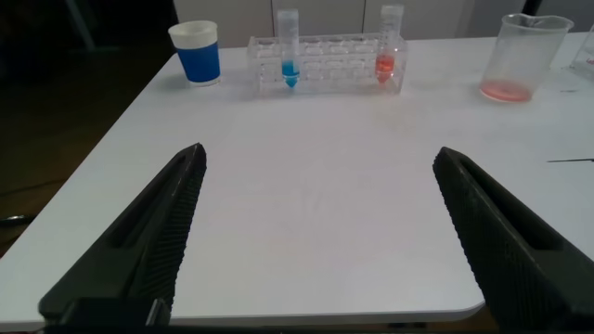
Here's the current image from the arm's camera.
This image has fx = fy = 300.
Where in the image can you see the blue tube? Don't guess: give "missing" if it isn't shown. Answer: (289, 51)
